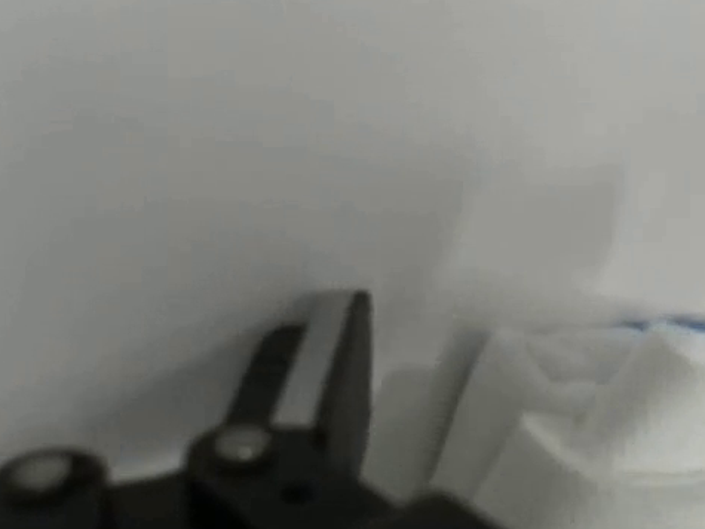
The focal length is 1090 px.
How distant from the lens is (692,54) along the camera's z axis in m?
0.175

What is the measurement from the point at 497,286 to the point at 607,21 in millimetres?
44

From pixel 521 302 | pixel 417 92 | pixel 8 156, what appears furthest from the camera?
pixel 521 302

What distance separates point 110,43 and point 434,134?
49 millimetres

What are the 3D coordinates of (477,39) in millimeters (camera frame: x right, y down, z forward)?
(17, -31, 146)

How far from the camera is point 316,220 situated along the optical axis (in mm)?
142

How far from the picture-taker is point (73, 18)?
11.2cm

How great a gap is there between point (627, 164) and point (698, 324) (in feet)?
0.137

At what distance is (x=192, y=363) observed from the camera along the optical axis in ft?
0.459

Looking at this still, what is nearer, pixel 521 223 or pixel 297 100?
pixel 297 100

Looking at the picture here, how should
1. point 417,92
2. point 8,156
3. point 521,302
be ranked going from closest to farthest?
1. point 8,156
2. point 417,92
3. point 521,302

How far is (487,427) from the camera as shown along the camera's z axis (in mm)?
172

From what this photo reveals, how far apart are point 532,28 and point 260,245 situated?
0.050m

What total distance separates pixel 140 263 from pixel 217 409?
2.6 cm

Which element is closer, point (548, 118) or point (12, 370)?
point (12, 370)

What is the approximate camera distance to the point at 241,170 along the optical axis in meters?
0.132

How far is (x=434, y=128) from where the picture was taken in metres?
0.148

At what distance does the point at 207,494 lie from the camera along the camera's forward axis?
0.113 metres

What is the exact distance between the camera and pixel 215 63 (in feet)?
0.407

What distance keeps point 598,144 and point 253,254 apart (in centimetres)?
6.3

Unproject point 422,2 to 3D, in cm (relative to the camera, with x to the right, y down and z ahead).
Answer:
(0.9, -3.4, 13.8)

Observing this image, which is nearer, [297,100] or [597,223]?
[297,100]

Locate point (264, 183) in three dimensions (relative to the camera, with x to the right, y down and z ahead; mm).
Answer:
(-11, -10, 135)
